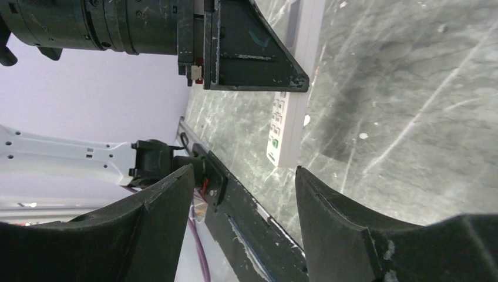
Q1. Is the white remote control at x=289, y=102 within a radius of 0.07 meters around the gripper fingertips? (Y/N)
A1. N

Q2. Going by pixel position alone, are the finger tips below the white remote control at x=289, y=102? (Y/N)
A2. Y

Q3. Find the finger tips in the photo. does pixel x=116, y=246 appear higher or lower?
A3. lower

